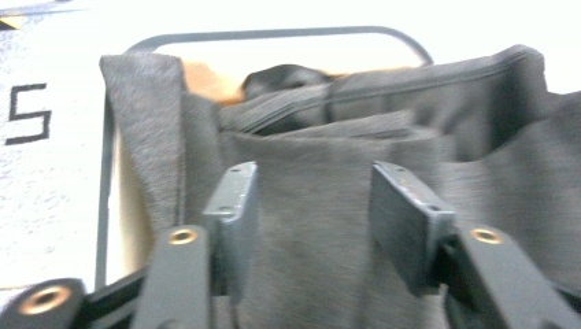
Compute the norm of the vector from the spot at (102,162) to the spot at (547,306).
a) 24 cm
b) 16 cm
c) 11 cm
b
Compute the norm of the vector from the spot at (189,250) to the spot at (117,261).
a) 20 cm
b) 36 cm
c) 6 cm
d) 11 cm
d
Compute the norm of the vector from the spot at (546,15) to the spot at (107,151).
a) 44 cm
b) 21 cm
a
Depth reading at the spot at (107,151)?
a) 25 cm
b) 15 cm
b
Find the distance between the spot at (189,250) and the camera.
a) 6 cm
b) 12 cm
a
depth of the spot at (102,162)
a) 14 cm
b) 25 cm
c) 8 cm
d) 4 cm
a
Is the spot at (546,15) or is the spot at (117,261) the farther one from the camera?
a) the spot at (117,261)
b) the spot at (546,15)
b
